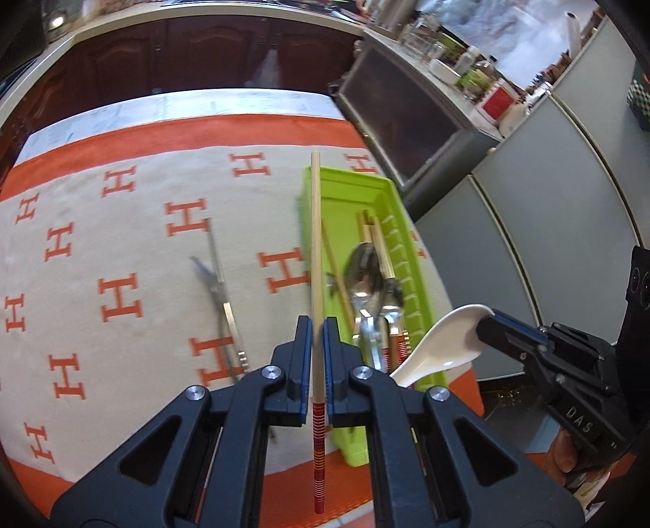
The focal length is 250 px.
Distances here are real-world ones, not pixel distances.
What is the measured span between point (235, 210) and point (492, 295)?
2.069 ft

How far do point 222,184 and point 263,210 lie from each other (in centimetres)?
6.2

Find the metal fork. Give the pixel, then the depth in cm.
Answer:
[219, 284], 22.4 cm

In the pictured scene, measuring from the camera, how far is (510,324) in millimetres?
119

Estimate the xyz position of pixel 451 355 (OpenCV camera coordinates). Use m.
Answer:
(0.092, 0.069, 0.144)

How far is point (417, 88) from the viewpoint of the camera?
0.600 metres

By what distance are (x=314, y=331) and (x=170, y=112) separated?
40.3 centimetres

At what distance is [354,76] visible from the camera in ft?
2.705

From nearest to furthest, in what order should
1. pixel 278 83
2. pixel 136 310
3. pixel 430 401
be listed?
1. pixel 430 401
2. pixel 136 310
3. pixel 278 83

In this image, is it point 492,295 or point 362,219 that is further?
point 492,295

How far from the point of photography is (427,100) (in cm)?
58.6

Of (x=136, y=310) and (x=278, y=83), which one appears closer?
(x=136, y=310)

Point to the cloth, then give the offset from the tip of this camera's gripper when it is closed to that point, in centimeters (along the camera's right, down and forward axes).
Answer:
(121, 252), offset (-20.1, -3.8, 6.8)

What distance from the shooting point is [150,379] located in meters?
0.162

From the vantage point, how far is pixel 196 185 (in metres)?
0.261

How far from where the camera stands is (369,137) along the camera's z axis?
808 mm

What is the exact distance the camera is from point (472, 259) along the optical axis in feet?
1.923

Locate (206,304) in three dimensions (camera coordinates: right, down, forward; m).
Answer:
(-0.103, 0.046, 0.212)

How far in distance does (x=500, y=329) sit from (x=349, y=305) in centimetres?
15.5
